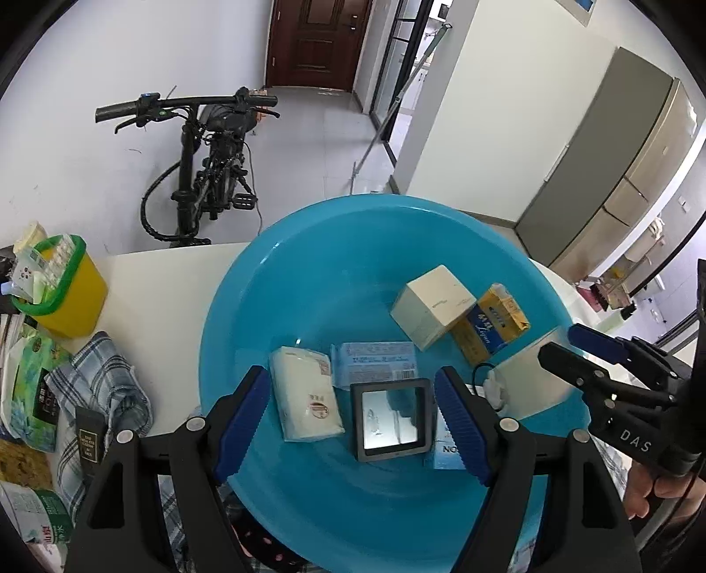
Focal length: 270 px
If the camera may only move in a straight line, which of the bicycle or the white tissue pack at pixel (x=306, y=405) is the shorter trip to bump?
The white tissue pack
Turned upside down by a half turn, would the image show the bicycle in its left half?
No
Exchanging the bicycle with the blue wipes pack at pixel (x=375, y=363), does the blue wipes pack at pixel (x=375, y=363) travel toward the image's right or left side?
Left
